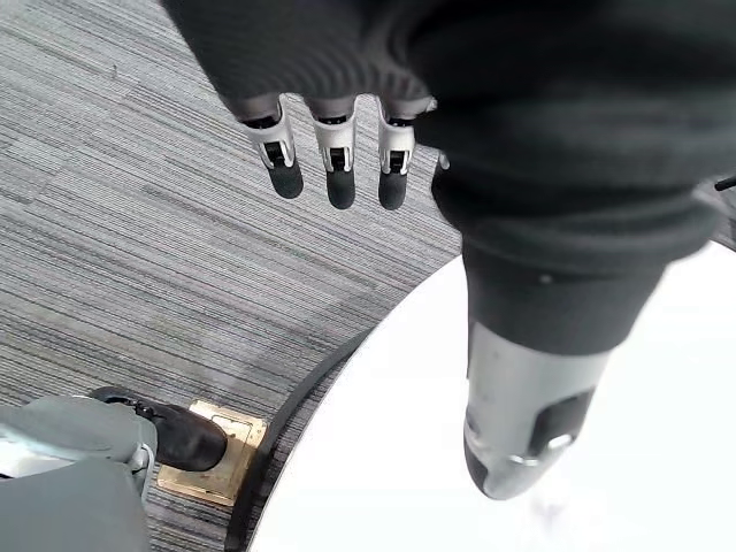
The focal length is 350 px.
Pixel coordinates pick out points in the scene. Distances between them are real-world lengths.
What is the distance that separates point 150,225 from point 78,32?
1.377ft

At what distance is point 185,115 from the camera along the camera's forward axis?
0.638 metres

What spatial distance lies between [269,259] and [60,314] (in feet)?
0.971

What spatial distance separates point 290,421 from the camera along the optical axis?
52.2cm

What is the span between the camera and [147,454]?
0.254m

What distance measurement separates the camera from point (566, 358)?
63mm

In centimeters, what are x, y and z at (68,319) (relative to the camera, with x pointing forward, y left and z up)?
(49.4, 43.8, -4.7)

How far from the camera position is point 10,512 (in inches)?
4.95

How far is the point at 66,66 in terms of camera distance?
23.85 inches

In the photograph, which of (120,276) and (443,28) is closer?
(443,28)

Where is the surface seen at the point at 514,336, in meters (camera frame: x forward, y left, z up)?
(0.063, -0.025, -0.009)

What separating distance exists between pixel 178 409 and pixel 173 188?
36.2 cm

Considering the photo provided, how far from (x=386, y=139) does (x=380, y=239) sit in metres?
0.485

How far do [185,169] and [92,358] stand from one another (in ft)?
1.087

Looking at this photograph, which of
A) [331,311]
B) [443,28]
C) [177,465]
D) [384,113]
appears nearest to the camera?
[443,28]

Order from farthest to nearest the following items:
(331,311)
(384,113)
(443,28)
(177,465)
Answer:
(331,311) → (177,465) → (384,113) → (443,28)

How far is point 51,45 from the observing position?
61.0 centimetres

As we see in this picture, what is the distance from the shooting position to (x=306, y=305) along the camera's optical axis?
0.584 meters

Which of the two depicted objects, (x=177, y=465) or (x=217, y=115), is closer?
(x=177, y=465)

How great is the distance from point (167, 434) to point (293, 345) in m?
0.203

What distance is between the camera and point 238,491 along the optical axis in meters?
0.480

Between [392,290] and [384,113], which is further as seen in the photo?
[392,290]

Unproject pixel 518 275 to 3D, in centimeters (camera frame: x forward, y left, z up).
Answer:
(5.7, -2.3, 0.2)
